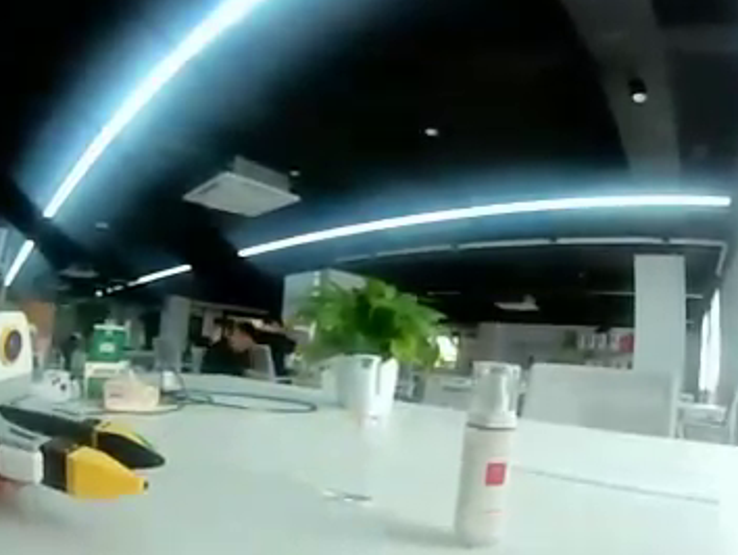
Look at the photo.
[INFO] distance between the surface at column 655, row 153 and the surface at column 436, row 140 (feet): 6
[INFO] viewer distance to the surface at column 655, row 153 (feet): 9
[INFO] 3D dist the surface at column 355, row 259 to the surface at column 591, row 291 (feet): 10
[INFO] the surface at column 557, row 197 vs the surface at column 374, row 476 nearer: surface at column 374, row 476
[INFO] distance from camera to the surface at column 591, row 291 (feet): 16
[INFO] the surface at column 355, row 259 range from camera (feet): 18
